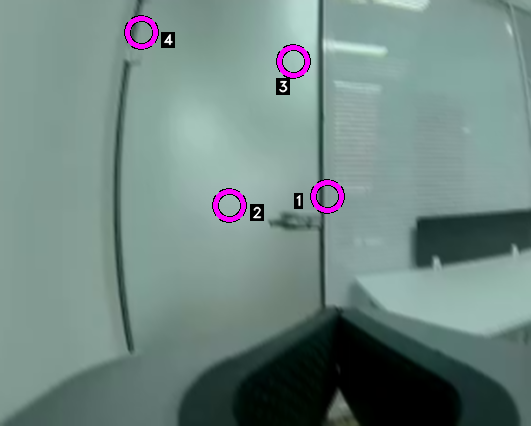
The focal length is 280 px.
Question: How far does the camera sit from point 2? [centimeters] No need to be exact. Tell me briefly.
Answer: Looks like 113 cm.

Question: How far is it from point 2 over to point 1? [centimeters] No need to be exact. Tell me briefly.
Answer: approx 39 cm

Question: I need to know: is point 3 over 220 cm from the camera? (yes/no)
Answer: No

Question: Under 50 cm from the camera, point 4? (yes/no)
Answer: No

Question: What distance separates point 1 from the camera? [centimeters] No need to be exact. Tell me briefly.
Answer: It's roughly 111 cm from the lens.

